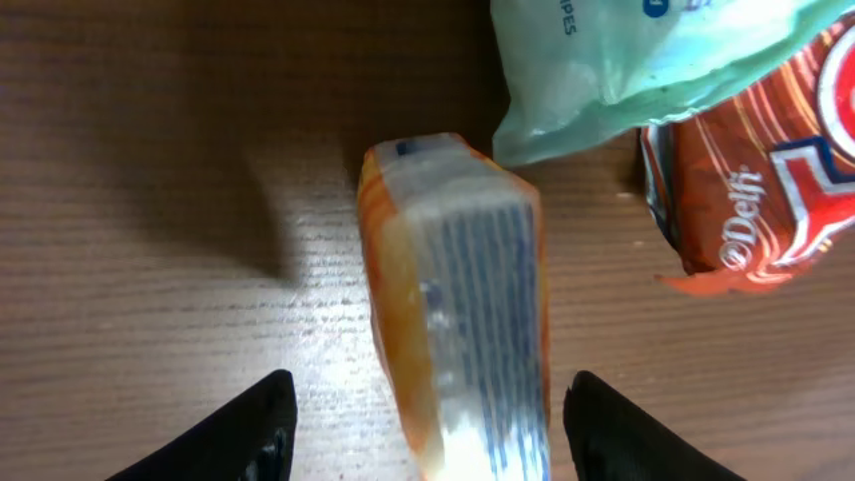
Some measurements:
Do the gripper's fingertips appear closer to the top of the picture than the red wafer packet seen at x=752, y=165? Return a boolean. false
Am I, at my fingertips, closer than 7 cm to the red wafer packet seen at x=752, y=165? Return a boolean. false
